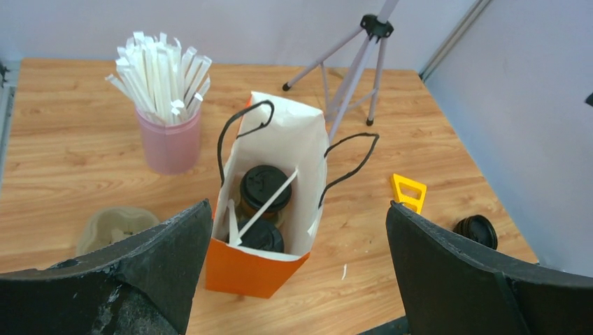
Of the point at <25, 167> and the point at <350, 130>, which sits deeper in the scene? The point at <350, 130> is farther.
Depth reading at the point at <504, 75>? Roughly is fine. Roughly 856 millimetres.
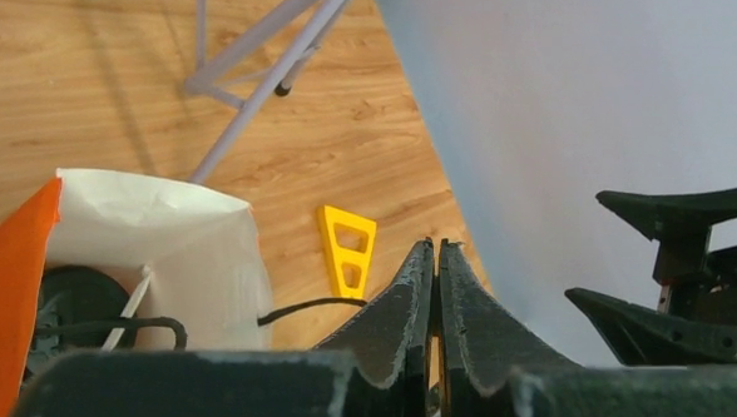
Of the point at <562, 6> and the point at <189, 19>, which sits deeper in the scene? The point at <562, 6> is farther.
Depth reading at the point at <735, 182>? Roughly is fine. Roughly 741 millimetres.
